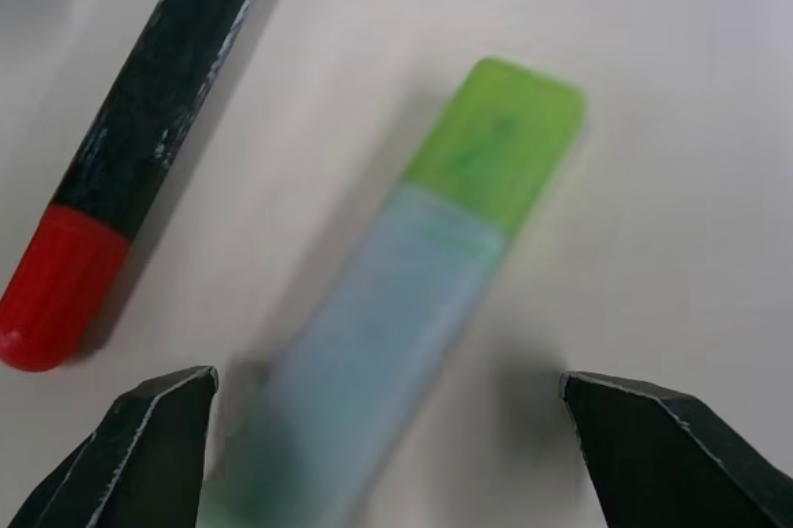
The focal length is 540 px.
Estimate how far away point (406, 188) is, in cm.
9.9
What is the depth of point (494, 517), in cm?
9.8
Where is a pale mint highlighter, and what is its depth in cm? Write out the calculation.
Position in the image: (336, 401)
Endpoints: (332, 291), (439, 358)
Size in the image = √((439 - 332)² + (358 - 291)²) = 126 px
Real size ≈ 2.3 cm
Distance from the camera = focal length · real size / size in the image = 540 · 2.3 / 126 = 9.9 cm
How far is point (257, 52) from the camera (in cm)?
12.1
